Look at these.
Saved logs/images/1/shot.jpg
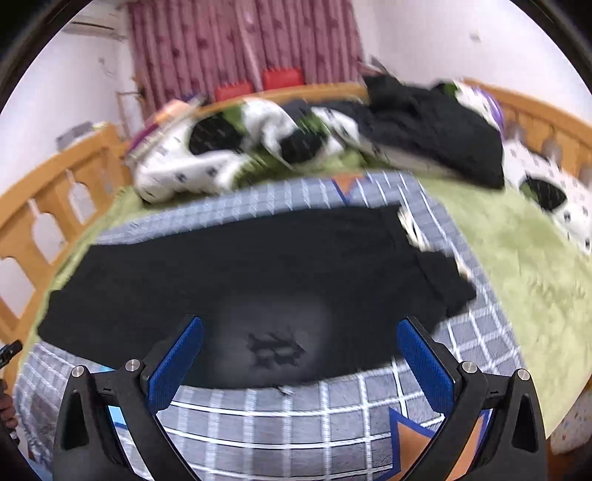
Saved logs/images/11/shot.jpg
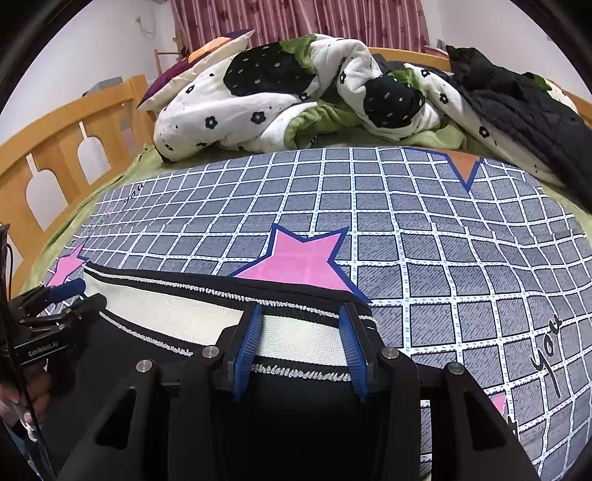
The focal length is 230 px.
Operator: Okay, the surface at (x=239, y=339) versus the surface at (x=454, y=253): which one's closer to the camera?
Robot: surface at (x=239, y=339)
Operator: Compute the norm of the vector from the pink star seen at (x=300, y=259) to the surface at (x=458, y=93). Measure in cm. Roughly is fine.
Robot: 52
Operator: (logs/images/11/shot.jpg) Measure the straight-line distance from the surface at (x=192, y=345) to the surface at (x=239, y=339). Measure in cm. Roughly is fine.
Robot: 5
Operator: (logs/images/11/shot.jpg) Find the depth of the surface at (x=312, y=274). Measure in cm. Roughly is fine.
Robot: 19
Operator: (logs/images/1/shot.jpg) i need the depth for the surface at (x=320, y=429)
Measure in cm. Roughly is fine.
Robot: 18
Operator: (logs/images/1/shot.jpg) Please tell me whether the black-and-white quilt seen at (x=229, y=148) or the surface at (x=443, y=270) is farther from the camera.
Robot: black-and-white quilt seen at (x=229, y=148)
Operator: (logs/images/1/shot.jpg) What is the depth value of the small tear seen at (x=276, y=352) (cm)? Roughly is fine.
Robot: 25
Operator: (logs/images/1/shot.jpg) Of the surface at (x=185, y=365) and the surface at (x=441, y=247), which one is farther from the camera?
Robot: surface at (x=441, y=247)
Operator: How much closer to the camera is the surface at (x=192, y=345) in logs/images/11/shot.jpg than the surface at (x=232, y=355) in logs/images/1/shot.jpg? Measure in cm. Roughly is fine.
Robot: 13
